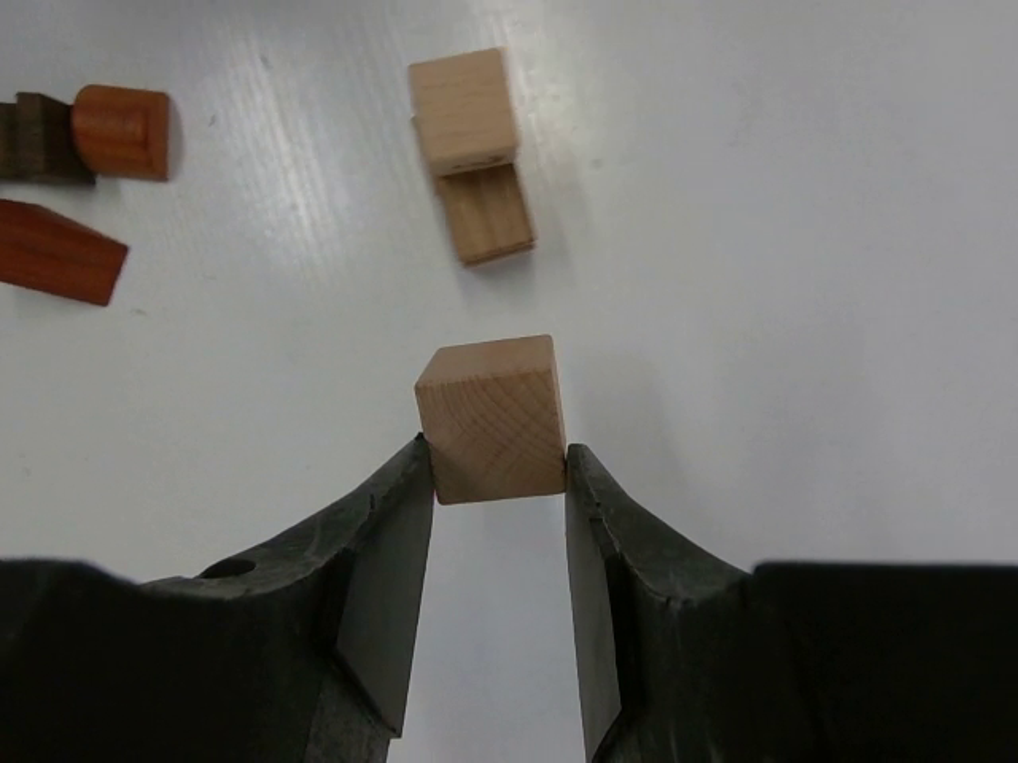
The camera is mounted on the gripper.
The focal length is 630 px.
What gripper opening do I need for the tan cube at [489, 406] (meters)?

~0.030 meters

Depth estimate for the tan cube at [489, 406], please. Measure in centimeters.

~13.4 centimeters

